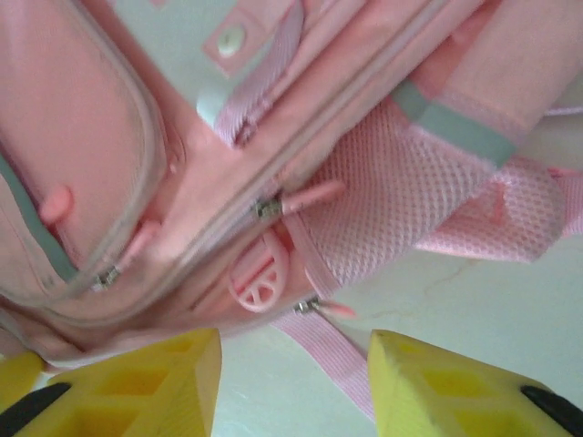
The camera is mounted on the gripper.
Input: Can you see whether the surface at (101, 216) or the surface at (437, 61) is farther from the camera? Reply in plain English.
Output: I'd go with the surface at (101, 216).
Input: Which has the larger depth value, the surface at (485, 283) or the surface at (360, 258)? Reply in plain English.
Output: Probably the surface at (485, 283).
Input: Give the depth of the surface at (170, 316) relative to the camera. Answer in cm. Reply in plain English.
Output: It's about 20.3 centimeters away.
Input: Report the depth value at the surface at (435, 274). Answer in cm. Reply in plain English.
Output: Maybe 19.2 centimeters.
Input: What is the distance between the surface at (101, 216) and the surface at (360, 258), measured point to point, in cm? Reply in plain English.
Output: About 12.7 centimeters, straight-line.
